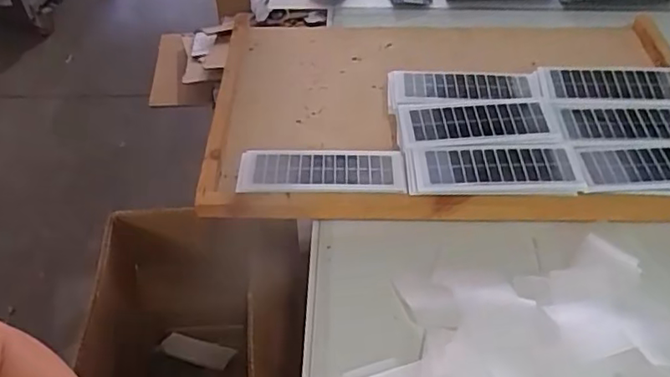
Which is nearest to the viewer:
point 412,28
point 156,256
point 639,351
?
point 639,351

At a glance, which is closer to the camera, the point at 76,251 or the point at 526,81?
the point at 526,81

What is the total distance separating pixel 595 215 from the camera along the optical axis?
52.6 centimetres

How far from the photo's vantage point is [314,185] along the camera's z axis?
0.522 meters

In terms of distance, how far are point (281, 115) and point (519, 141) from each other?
242 millimetres

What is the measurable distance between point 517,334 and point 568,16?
490mm

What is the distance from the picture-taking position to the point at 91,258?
1508 millimetres

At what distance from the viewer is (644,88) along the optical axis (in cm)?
59.7

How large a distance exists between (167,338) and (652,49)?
0.833m

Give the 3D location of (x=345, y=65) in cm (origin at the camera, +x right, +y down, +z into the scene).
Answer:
(1.2, -14.1, 66.9)

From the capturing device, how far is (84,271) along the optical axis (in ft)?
4.934

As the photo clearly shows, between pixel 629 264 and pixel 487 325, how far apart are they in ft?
0.419

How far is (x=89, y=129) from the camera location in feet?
5.756

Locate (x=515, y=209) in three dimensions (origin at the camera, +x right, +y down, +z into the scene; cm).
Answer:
(15.9, 1.8, 52.1)

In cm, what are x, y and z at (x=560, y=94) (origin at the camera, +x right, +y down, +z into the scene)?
(22.7, -9.5, 59.3)

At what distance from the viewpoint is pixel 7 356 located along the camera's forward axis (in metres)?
0.372

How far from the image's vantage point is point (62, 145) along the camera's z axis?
5.643ft

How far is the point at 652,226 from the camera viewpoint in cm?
52.4

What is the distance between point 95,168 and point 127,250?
912mm

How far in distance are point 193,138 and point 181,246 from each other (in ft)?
2.713

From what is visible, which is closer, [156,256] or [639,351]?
[639,351]

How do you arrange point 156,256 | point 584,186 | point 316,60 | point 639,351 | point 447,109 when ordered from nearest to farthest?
1. point 639,351
2. point 584,186
3. point 447,109
4. point 316,60
5. point 156,256

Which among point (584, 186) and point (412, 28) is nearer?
point (584, 186)
